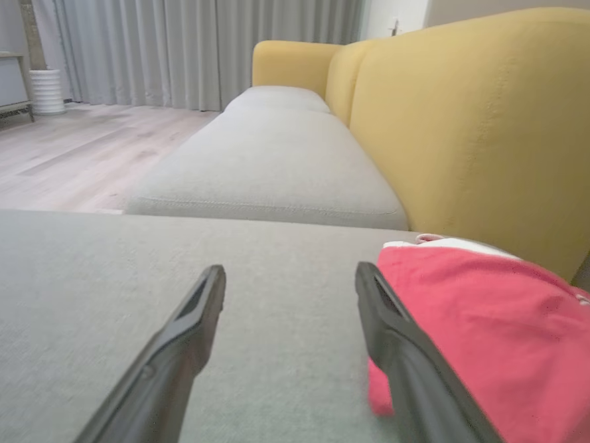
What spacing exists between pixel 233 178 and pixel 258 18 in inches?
127.69

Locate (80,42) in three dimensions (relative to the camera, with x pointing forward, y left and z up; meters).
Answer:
(3.323, 2.168, 1.807)

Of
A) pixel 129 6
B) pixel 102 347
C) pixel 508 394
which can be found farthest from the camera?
pixel 129 6

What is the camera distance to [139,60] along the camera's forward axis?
3.418 m

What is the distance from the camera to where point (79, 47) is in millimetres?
3339

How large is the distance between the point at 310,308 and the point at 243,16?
367.8 centimetres

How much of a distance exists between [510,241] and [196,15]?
11.836 feet

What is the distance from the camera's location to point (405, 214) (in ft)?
2.172

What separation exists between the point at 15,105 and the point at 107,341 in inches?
121.83

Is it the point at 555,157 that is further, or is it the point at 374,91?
the point at 374,91

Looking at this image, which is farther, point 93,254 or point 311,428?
point 93,254

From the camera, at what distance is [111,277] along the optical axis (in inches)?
11.63

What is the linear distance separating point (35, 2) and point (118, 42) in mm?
716

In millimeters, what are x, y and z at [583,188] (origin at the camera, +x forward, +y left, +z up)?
(537, -470, 53)

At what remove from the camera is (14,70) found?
7.803ft

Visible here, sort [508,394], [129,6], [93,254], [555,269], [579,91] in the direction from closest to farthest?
[508,394]
[93,254]
[579,91]
[555,269]
[129,6]

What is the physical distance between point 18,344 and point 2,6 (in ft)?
11.787

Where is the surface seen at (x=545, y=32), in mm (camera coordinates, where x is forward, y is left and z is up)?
(474, -353, 266)

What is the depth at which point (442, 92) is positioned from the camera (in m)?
0.626

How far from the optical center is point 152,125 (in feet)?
8.951

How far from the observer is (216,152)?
2.574 feet

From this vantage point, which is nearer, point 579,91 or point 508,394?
point 508,394

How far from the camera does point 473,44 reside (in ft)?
1.866
